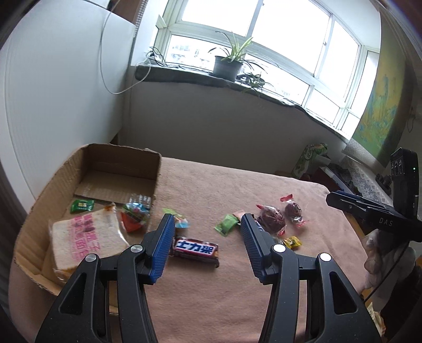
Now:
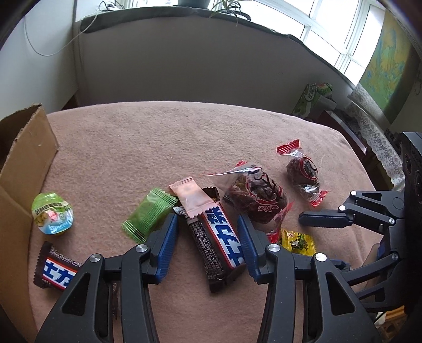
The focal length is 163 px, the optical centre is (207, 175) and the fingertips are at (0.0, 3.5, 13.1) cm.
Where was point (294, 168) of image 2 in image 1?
[288, 208]
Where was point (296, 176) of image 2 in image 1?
[289, 212]
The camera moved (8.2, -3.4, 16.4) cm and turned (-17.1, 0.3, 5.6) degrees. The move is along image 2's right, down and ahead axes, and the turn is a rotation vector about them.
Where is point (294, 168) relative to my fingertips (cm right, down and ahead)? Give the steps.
In image 1: (288, 208)
Lens distortion: too large to triangulate
Depth ≈ 16.3 cm
Right of the camera ≈ 9.7 cm
Down from the camera ≈ -0.8 cm
Offset = (right, down, depth) − fingertips = (9.7, -0.8, 16.3) − (0.0, 3.5, 13.1) = (9.7, -4.3, 3.2) cm
Between the fingers? no
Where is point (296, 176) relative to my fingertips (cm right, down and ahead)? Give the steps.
In image 1: (289, 212)
Lens distortion: too large to triangulate
Depth ≈ 16.4 cm
Right of the camera ≈ 10.0 cm
Down from the camera ≈ 0.1 cm
Offset = (right, down, depth) − fingertips = (10.0, 0.1, 16.4) − (0.0, 3.5, 13.1) = (10.0, -3.4, 3.3) cm
Between the fingers? no
